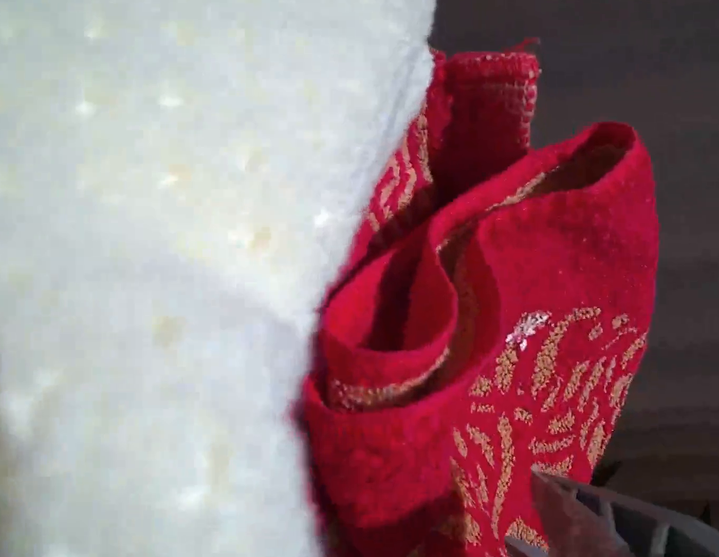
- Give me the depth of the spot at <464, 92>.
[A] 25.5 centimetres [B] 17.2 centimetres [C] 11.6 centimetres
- [C]
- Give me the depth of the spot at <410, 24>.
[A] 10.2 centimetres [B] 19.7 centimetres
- [A]
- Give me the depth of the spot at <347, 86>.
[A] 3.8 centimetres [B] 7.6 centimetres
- [B]
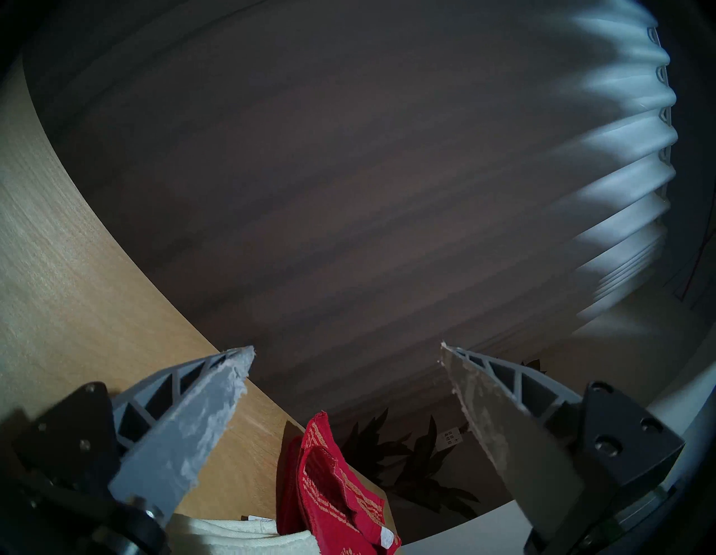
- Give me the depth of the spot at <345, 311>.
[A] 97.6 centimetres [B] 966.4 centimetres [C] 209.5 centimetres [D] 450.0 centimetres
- [A]
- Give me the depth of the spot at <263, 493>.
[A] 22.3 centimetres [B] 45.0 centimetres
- [A]
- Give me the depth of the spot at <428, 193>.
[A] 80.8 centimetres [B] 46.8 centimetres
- [A]
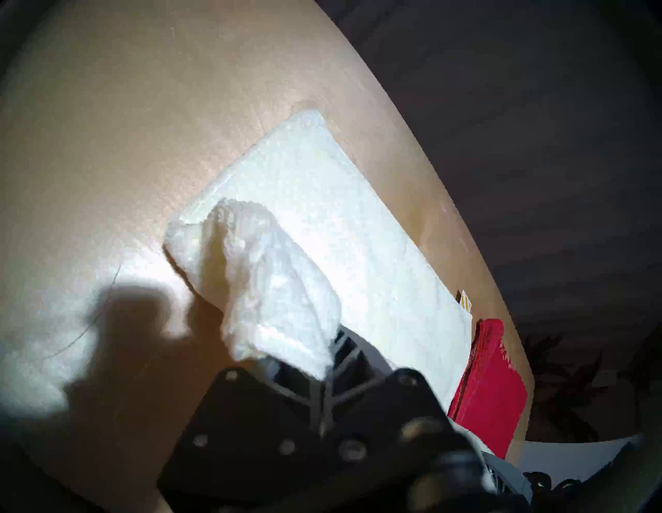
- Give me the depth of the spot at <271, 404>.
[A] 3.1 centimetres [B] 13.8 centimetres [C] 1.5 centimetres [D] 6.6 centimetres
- [D]
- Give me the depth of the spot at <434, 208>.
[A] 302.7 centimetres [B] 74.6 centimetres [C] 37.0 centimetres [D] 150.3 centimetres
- [C]
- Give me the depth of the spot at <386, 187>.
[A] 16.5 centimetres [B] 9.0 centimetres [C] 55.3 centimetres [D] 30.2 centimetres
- [D]
